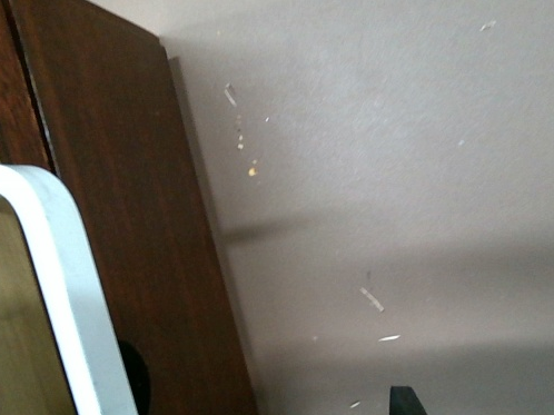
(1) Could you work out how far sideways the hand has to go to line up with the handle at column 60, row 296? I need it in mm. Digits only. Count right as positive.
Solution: -51
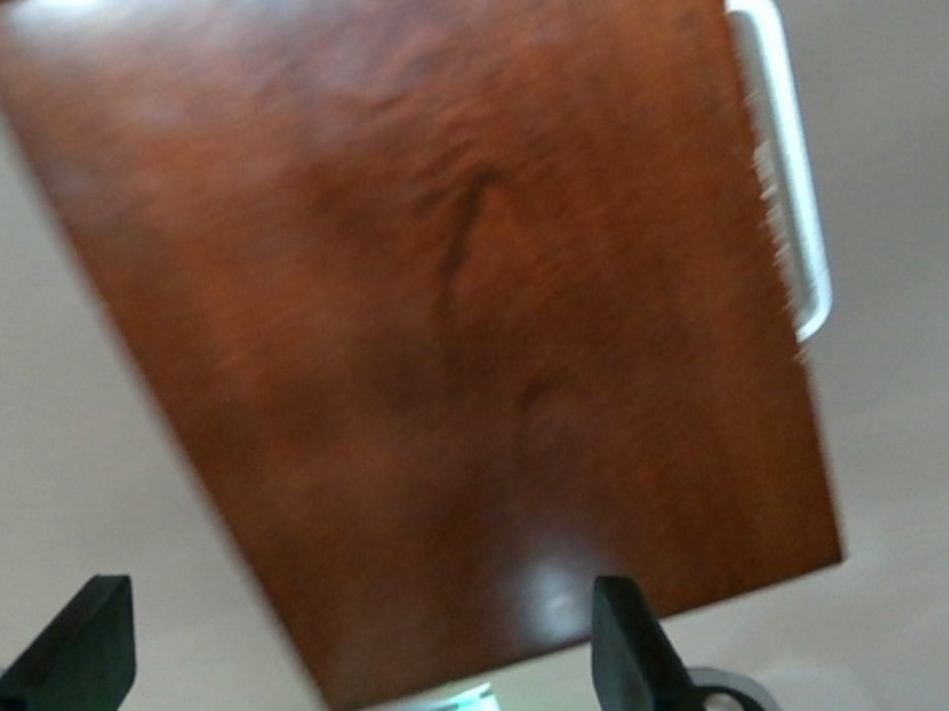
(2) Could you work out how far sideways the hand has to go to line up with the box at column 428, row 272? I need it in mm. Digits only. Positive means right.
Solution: 16
